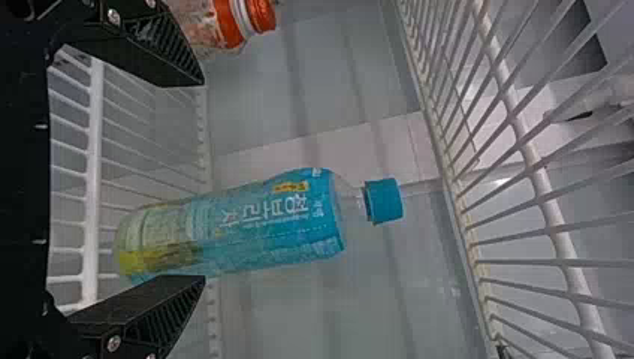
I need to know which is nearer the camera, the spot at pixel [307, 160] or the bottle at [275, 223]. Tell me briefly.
I'd say the bottle at [275, 223].

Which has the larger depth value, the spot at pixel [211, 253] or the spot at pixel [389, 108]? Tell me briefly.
The more distant is the spot at pixel [389, 108].

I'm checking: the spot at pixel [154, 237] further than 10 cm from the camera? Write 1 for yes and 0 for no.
1

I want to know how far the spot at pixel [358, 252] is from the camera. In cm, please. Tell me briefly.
Roughly 36.7 cm from the viewpoint.

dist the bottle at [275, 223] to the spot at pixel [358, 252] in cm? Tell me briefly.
17.8 cm or so.

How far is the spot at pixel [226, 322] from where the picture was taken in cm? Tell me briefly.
Roughly 36.7 cm from the viewpoint.

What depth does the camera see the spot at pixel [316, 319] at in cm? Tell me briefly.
Its depth is about 35.7 cm.

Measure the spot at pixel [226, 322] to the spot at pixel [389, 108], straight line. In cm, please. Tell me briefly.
Around 31.7 cm.

